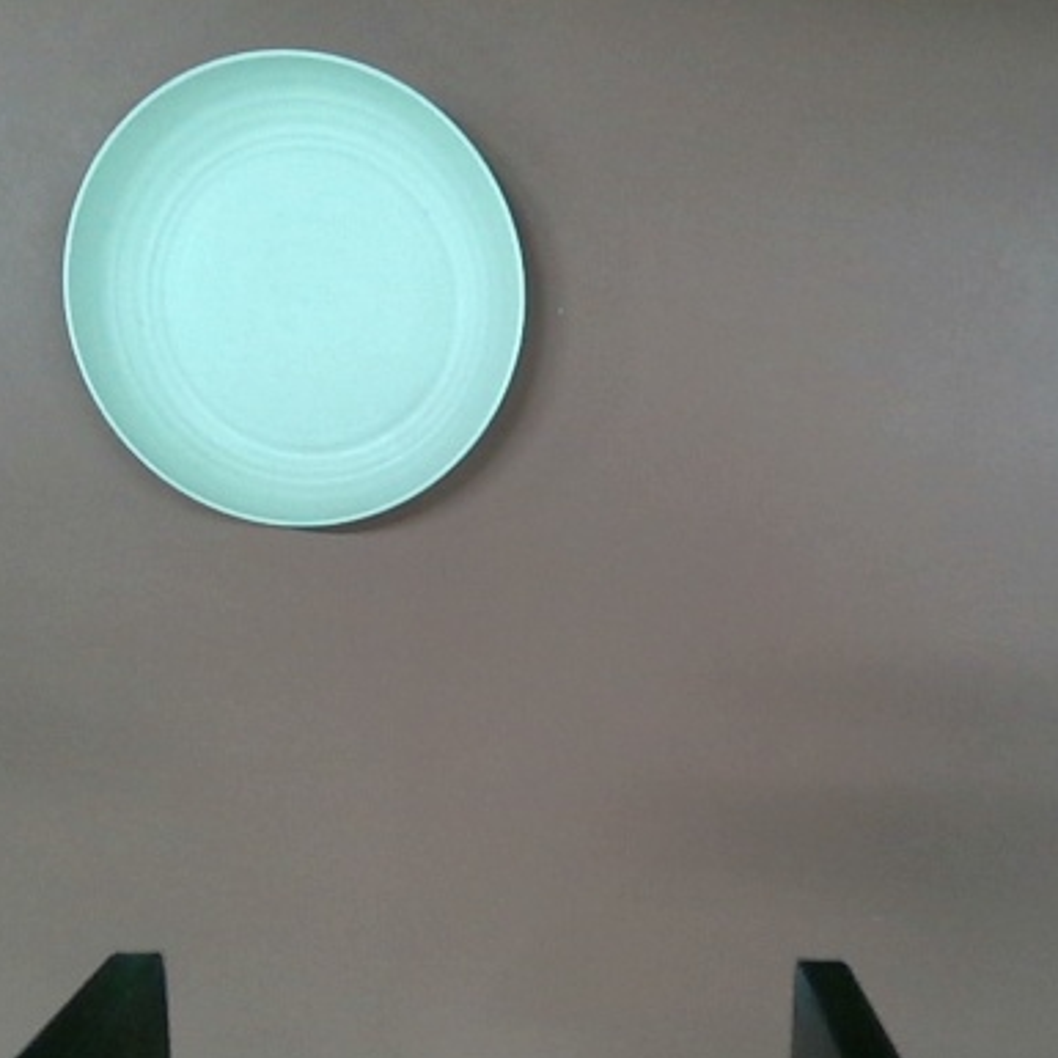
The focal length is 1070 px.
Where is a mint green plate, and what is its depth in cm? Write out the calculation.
Position in the image: (295, 262)
Edges: (125, 118), (461, 455)
Size in the image = √((461 - 125)² + (455 - 118)²) = 476 px
Physical size ≈ 22.4 cm
Depth = focal length · physical size / size in the image = 1070 · 22.4 / 476 = 50.4 cm
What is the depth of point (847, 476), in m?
0.536
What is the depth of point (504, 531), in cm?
54.8
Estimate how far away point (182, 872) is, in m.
0.589
